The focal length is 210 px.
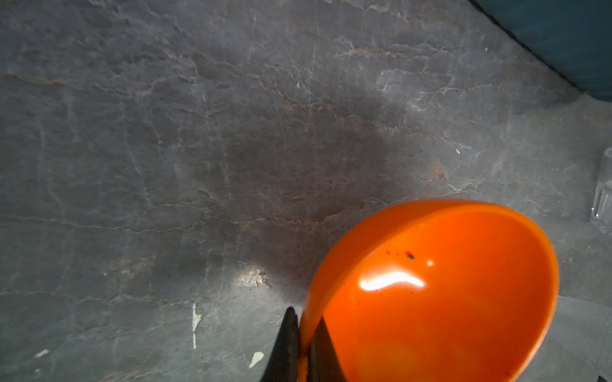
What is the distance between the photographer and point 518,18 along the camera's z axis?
0.140 meters

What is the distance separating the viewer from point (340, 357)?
11.4cm

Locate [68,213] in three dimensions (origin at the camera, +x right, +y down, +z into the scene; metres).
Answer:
(-0.097, 0.007, 0.088)

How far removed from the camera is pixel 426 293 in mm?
128

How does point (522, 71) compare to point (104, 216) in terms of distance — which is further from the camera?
point (522, 71)

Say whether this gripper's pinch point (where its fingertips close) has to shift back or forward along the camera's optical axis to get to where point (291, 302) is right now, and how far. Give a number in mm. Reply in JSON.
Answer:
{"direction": "forward", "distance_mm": 40}

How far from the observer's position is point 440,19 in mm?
139

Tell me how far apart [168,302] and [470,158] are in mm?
229

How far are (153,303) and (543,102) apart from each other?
1.101 feet

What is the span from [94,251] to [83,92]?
0.062m

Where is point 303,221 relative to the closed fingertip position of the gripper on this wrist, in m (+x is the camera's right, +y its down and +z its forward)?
(0.001, -0.036, 0.034)

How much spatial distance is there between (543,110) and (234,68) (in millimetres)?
277

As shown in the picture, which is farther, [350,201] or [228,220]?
[350,201]

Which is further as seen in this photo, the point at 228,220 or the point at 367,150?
the point at 367,150

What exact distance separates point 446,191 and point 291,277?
13.7 cm

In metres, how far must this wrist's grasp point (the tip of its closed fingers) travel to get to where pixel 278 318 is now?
0.047

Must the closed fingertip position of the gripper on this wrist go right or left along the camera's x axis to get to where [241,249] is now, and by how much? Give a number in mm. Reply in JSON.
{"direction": "left", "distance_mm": 33}

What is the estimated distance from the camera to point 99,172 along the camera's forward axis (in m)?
0.090

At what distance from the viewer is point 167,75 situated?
0.092 meters

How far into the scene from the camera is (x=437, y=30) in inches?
5.51

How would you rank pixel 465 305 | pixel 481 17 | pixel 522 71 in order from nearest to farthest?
pixel 465 305, pixel 481 17, pixel 522 71

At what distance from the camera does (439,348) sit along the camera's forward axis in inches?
4.78

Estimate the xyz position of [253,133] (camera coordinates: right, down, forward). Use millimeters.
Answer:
(-26, -29, 109)

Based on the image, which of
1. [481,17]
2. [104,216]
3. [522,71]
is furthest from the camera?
[522,71]

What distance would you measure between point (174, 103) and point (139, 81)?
1.4 cm

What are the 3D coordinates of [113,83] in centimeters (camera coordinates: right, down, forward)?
(-7.7, -4.2, 8.7)

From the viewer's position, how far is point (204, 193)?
0.106 metres
